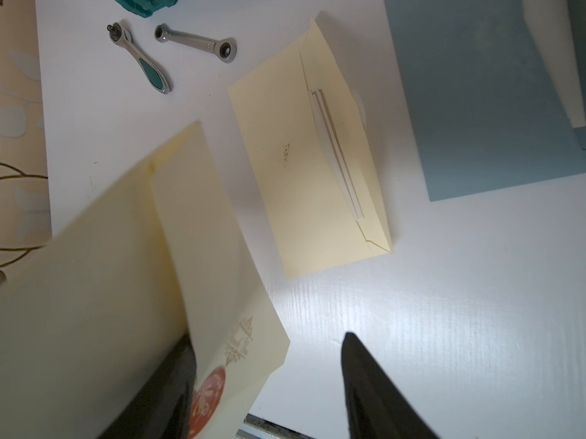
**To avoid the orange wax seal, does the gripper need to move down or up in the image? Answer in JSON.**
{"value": "up"}

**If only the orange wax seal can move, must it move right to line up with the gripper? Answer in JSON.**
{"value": true}

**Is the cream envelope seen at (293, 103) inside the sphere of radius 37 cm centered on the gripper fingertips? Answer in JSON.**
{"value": true}

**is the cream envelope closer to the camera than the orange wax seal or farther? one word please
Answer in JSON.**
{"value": "farther"}

